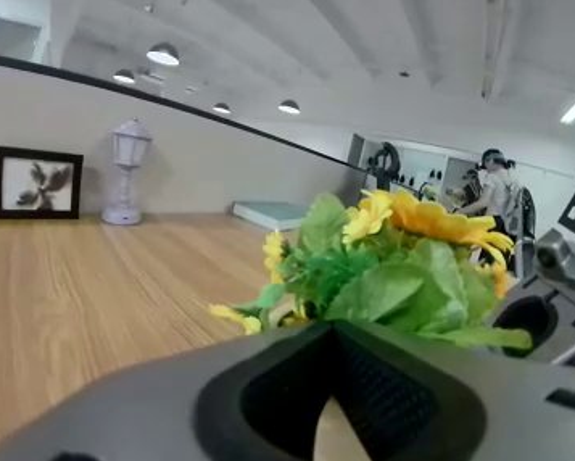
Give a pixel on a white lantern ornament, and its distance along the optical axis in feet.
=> [128, 165], 1.3 feet
